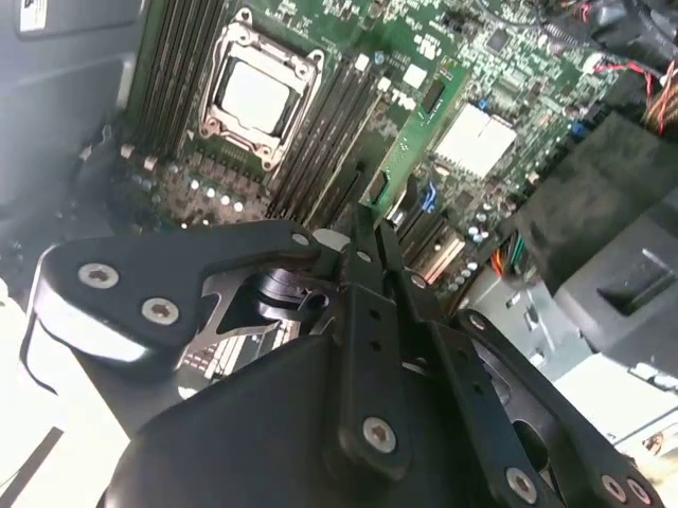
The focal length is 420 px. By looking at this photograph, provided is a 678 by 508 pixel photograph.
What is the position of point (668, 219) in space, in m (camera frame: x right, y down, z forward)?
(0.162, -0.015, 0.202)

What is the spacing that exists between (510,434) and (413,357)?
3.1 centimetres

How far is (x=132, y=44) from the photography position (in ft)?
0.98

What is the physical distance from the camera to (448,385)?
8.6 cm

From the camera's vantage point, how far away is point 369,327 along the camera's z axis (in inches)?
3.50

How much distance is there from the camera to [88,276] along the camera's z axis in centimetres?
7.2

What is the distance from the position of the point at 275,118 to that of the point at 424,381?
0.875 ft

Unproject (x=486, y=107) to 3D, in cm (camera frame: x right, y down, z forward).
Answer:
(10.8, -10.4, 30.2)

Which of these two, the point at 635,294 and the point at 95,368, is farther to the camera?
the point at 635,294

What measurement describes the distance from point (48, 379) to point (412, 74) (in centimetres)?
28.6

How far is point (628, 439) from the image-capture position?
260 mm

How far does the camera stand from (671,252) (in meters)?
0.20

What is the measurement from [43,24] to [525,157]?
1.032 feet

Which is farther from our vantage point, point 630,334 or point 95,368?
point 630,334

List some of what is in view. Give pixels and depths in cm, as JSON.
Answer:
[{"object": "green motherboard", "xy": [482, 64], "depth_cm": 28.7}, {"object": "stick", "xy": [415, 135], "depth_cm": 15.7}]

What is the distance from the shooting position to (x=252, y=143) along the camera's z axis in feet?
1.09

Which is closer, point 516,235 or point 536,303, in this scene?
point 536,303

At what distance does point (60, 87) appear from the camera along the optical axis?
24.9cm
